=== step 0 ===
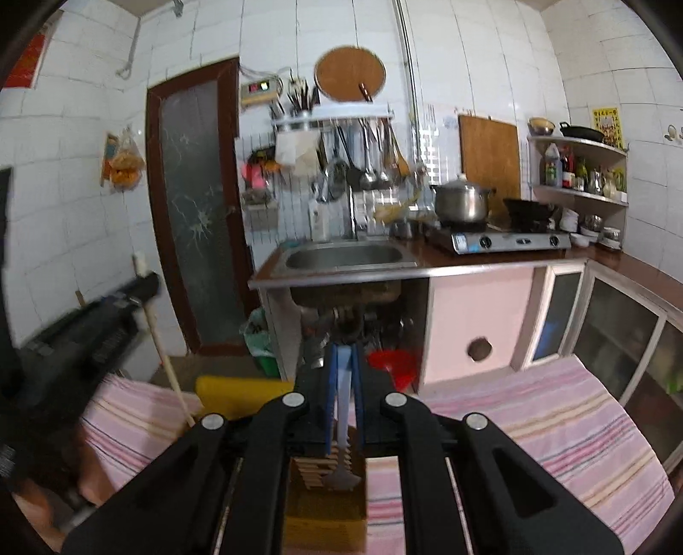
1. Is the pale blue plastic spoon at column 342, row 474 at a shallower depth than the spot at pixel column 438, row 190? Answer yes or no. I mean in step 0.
yes
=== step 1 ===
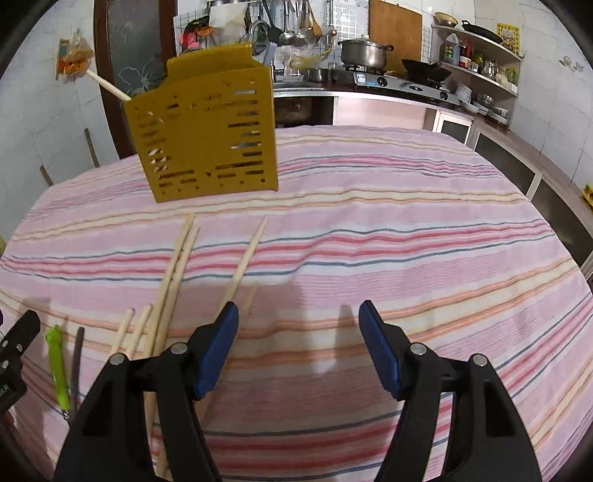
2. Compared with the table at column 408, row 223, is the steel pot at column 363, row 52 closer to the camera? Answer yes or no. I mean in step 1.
no
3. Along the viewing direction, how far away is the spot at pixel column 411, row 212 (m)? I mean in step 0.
~1.319 m
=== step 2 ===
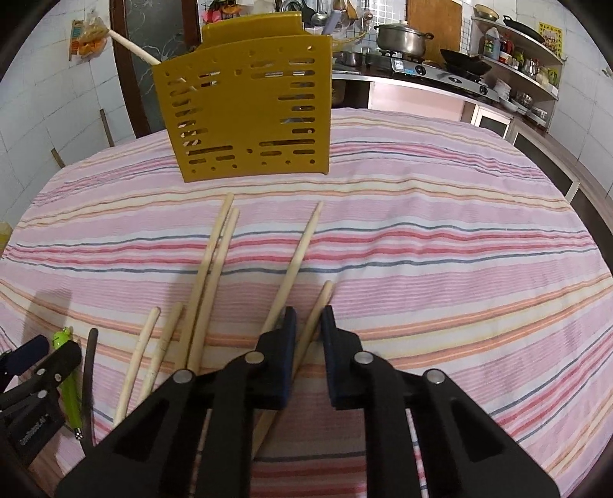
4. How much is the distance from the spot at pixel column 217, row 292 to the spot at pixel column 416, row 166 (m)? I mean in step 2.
~0.221 m
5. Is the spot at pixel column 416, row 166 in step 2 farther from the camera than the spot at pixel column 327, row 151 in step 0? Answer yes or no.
no
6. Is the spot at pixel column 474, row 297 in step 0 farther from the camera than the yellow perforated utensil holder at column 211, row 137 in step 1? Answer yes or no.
yes
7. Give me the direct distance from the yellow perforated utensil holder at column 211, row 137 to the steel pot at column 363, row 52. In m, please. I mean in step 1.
~1.108 m
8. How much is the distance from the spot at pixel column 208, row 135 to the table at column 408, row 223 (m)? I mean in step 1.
~0.208 m
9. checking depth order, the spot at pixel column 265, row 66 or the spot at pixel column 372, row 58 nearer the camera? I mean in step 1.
the spot at pixel column 265, row 66
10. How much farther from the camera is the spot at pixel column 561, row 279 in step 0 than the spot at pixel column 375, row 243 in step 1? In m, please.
0.729 m
